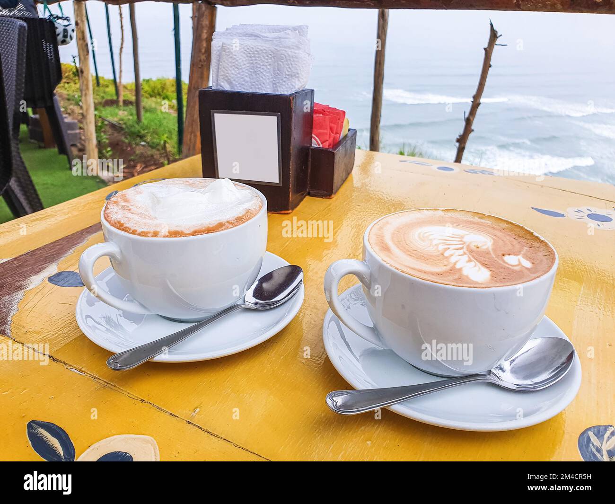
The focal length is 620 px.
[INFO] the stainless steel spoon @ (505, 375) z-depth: 14 inches
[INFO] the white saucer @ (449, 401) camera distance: 13 inches
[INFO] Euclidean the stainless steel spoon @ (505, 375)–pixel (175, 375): 8 inches
